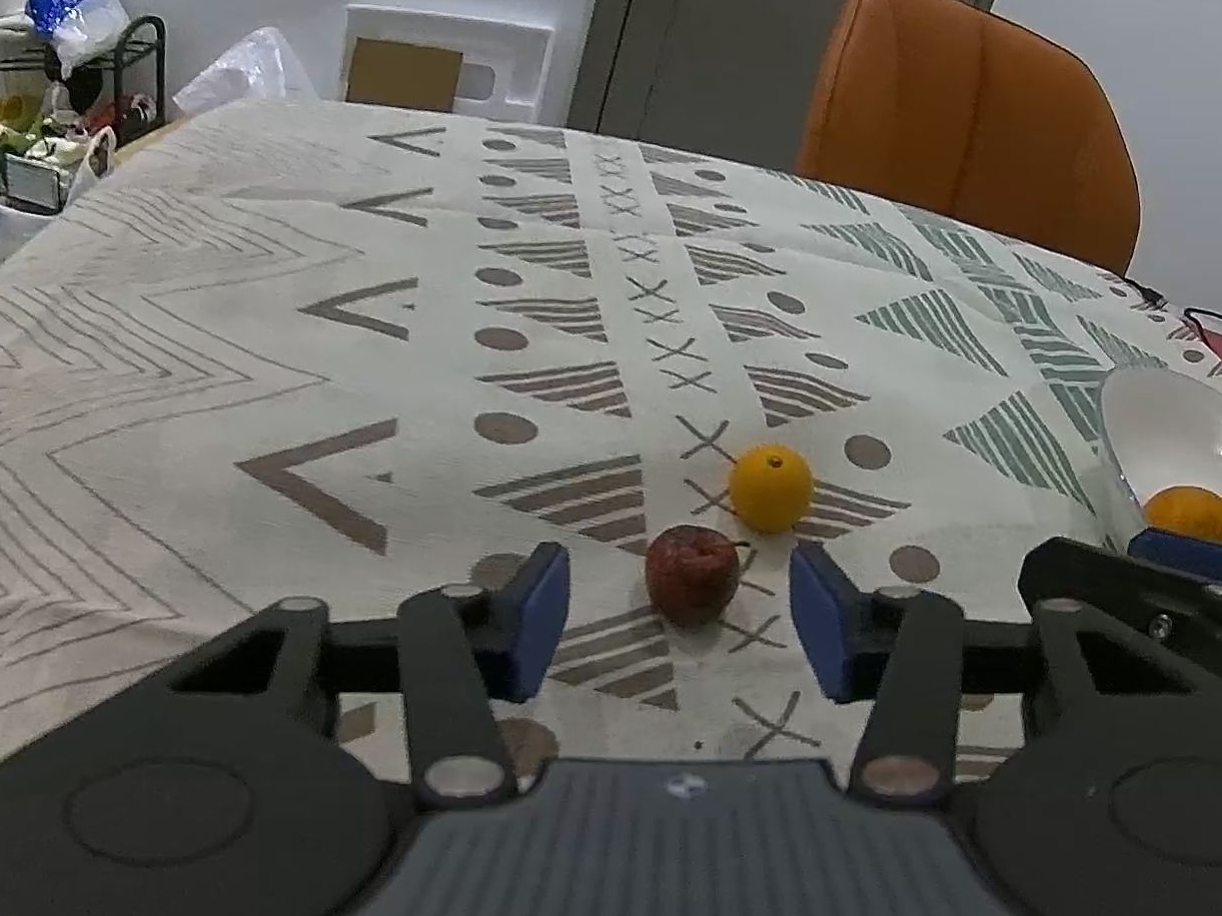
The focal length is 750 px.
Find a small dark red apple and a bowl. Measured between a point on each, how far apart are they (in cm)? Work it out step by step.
Small dark red apple: at (691, 572), depth: about 18.1 cm
Bowl: at (1181, 416), depth: about 31.5 cm
Gap in the image plane: about 25.1 cm
Depth gap = 31.5 - 18.1 = 13.4 cm
Total distance = sqrt(gap in the image plane^2 + depth gap^2) = sqrt(25.1^2 + 13.4^2) = 28.5 cm
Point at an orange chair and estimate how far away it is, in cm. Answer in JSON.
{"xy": [971, 116], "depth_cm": 75.7}
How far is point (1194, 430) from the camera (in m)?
0.316
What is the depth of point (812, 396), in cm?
27.3
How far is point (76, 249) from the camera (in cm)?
22.9
